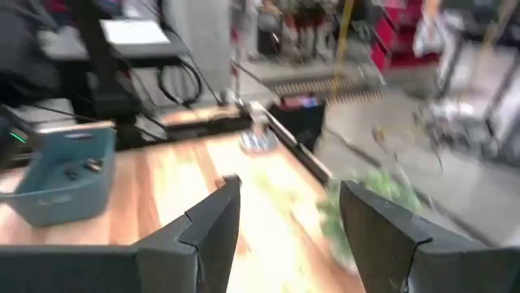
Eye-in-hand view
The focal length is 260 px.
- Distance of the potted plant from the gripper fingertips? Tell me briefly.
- approx 279 mm
